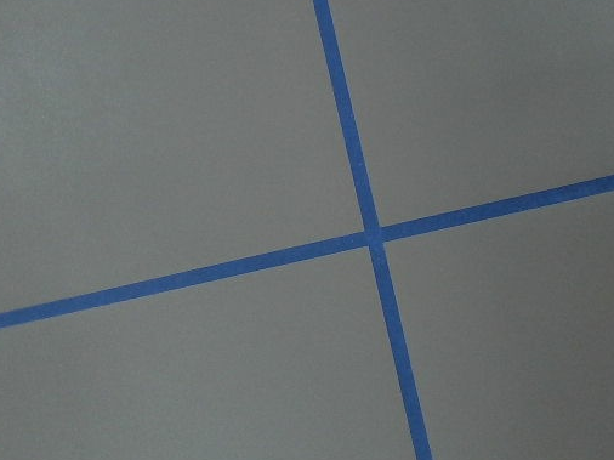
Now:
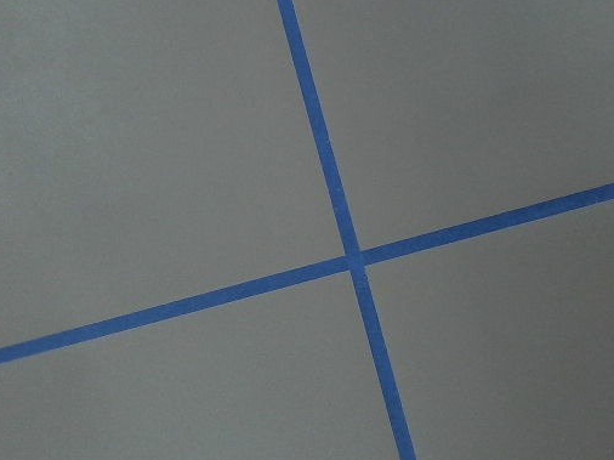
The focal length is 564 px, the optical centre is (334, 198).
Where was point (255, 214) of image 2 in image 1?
[275, 185]
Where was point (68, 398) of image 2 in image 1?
[78, 363]
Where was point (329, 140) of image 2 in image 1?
[353, 114]
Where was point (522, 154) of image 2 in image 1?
[546, 137]
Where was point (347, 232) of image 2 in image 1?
[367, 208]
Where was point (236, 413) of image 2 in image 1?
[247, 384]
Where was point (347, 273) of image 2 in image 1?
[365, 249]
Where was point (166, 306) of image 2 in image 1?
[181, 274]
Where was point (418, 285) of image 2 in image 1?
[436, 264]
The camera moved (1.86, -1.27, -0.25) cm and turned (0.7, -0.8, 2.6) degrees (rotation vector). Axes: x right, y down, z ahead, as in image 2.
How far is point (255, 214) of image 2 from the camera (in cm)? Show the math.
Match in image 1: (275, 185)
Lens distortion: small
With the camera's turn undone = (275, 185) rotated by (-0.7, 0.8, -2.6) degrees = (283, 194)
Parallax in x = 283 - 255 = 28 px
Pixels from centre = 283 - 334 = -51 px
Depth = (focal length * move right - pixels from centre * move ahead) / parallax = (564 * 1.86 - (-51) * (-0.25)) / 28 = (1049.04 - 12.75) / 28 = 1036.29 / 28 = 37.0 cm
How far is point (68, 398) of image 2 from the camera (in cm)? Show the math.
Match in image 1: (78, 363)
Lens distortion: small
With the camera's turn undone = (78, 363) rotated by (-0.7, 0.8, -2.6) degrees = (94, 381)
Parallax in x = 94 - 68 = 26 px
Pixels from centre = 94 - 334 = -240 px
Depth = (focal length * move right - pixels from centre * move ahead) / parallax = (564 * 1.86 - (-240) * (-0.25)) / 26 = (1049.04 - 60) / 26 = 989.04 / 26 = 38.0 cm
